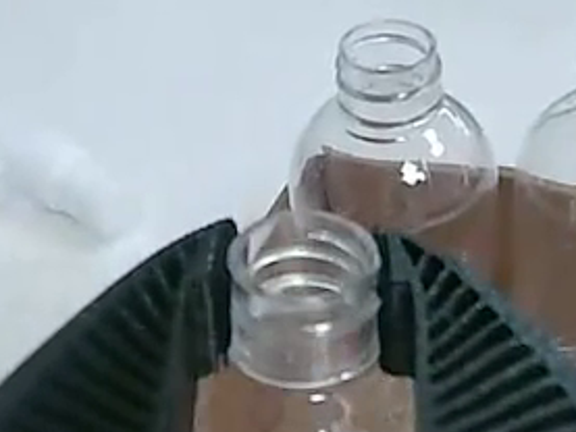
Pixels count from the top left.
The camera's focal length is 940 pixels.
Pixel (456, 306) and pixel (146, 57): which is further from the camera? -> pixel (146, 57)
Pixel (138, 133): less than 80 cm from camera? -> yes
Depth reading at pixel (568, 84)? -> 34 cm
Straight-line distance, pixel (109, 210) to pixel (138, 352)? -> 21 cm
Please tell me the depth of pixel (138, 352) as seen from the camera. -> 11 cm
